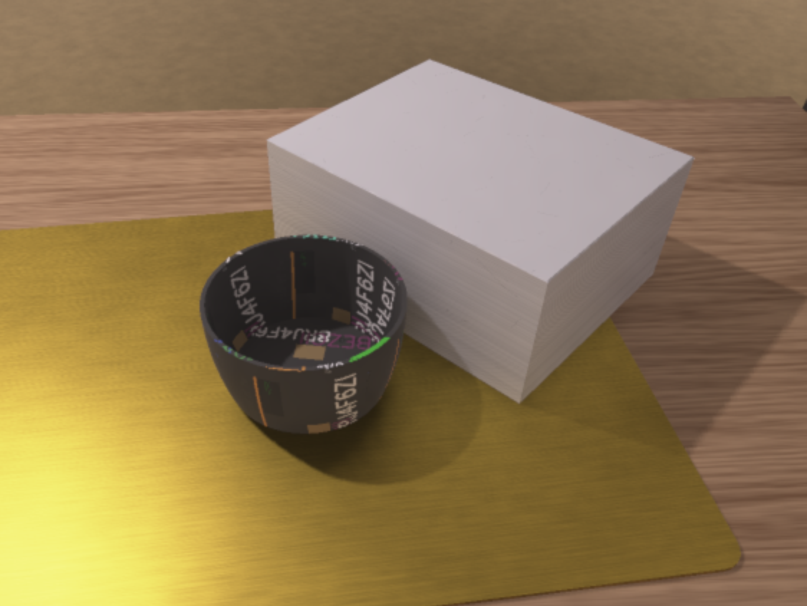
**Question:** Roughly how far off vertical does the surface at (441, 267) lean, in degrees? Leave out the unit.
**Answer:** 0

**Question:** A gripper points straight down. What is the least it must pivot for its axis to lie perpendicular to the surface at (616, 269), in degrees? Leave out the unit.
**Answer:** 90

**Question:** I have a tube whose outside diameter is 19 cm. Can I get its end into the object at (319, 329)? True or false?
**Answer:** False

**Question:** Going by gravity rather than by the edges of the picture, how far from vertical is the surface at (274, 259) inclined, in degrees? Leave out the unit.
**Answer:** 3

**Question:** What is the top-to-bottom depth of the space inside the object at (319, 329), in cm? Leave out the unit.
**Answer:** 6

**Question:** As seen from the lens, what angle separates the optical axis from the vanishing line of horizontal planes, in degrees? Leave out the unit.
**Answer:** 41

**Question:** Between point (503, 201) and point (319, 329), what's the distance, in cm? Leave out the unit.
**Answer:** 15

